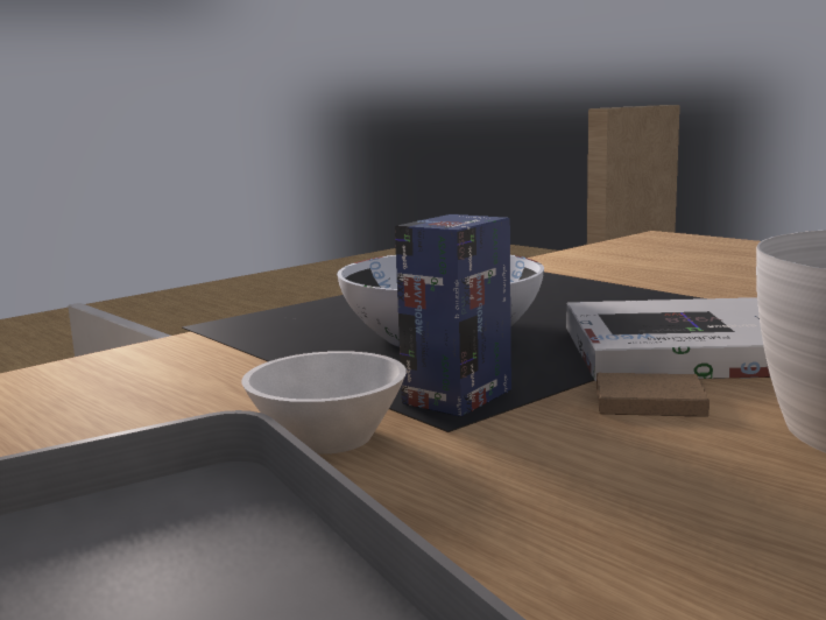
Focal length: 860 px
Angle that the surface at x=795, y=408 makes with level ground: 71°
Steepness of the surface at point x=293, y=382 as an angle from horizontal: 61°
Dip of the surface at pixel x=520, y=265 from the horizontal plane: 78°
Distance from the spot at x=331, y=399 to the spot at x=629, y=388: 0.17 metres
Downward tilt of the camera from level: 13°
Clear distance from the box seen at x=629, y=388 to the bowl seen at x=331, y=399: 0.11 metres
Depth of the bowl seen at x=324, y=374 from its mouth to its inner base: 0.03 metres
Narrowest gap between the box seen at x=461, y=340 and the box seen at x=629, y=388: 0.05 metres
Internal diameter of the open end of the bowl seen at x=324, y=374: 0.08 metres
